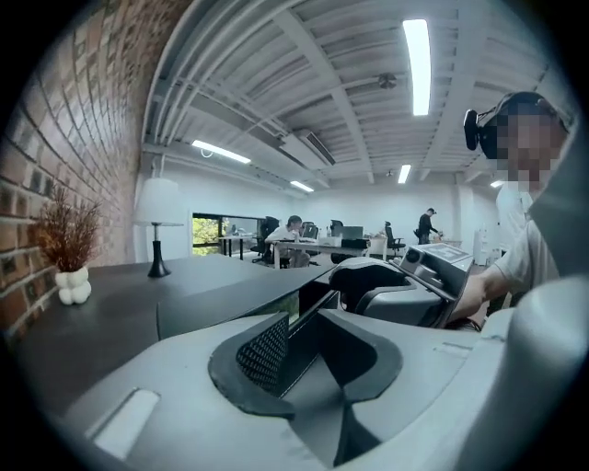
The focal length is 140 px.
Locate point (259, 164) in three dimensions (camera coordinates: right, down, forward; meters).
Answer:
(-0.982, -2.025, 3.502)

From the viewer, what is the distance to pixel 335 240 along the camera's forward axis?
1337 mm

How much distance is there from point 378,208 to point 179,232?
18.242 feet

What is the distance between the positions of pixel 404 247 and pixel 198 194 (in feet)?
19.38

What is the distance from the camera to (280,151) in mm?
2731

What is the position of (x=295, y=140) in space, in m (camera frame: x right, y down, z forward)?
(0.004, -1.887, 2.366)

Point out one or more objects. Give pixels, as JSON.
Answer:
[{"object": "box", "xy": [229, 303]}]

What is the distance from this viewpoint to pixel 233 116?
1.77 m

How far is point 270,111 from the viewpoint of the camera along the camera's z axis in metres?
1.81

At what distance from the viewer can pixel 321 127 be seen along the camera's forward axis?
7.303 ft

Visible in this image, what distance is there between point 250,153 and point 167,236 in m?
2.81

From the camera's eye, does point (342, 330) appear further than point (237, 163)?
No

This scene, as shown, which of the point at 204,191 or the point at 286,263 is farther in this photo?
the point at 204,191

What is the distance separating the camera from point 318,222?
4.88 metres

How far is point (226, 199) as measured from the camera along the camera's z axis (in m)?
3.65

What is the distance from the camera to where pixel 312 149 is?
268.9 cm

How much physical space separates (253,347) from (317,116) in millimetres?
2912

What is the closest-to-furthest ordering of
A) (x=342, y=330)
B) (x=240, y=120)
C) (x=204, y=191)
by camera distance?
(x=342, y=330)
(x=240, y=120)
(x=204, y=191)
